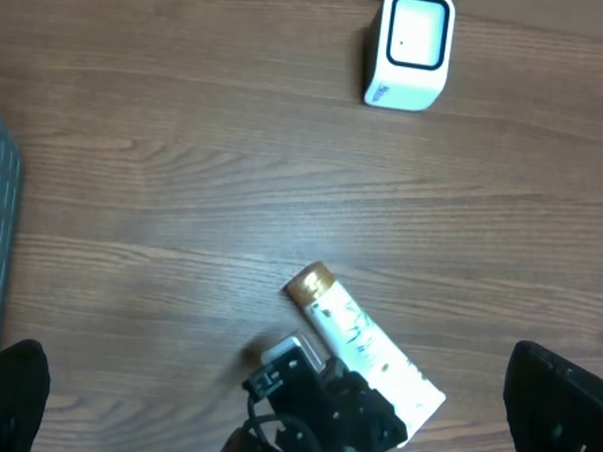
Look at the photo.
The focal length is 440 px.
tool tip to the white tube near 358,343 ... 367 mm.
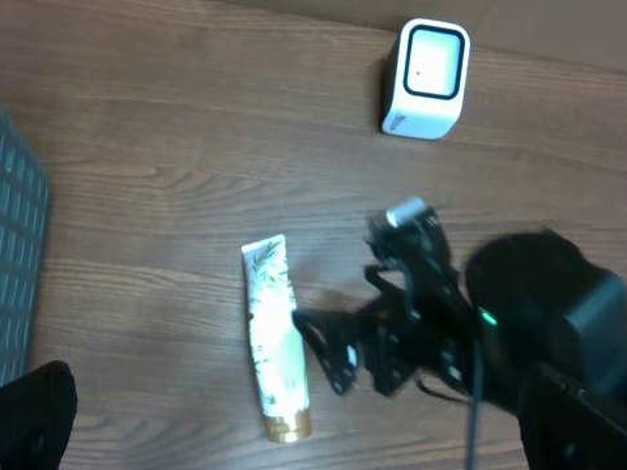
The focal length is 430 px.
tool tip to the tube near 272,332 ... 355 mm.
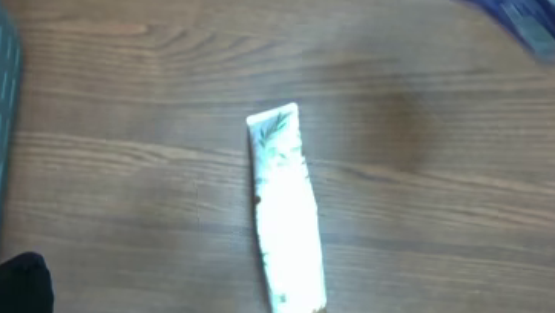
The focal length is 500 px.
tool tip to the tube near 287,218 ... 356 mm.
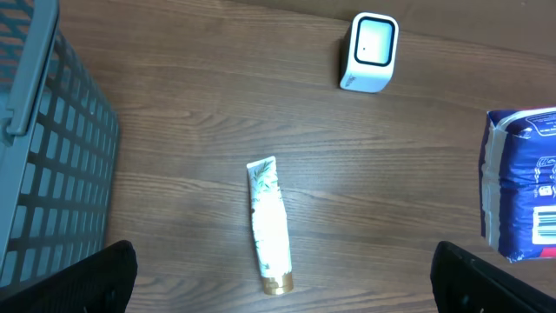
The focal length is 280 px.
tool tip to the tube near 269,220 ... 356 mm.
